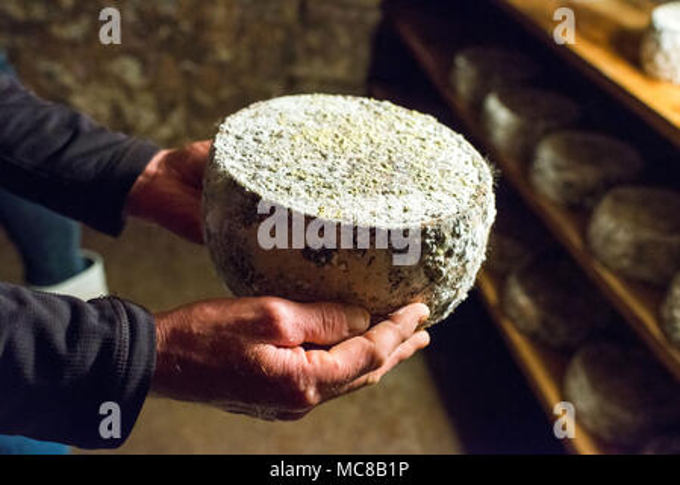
distance from camera to the jacket cuff seen at [123, 376]	70.8cm.
direct distance the jacket cuff seen at [123, 376]–the spot at pixel [343, 187]	20.9cm.
range the spot at pixel [435, 132] to the spot at pixel [26, 132]	37.8cm.
which farther the spot at pixel [26, 132] vs the spot at pixel [232, 388]	The spot at pixel [26, 132].
measured depth of the spot at pixel [343, 187]	71.7cm.
depth of the spot at pixel [435, 132]	79.6cm.
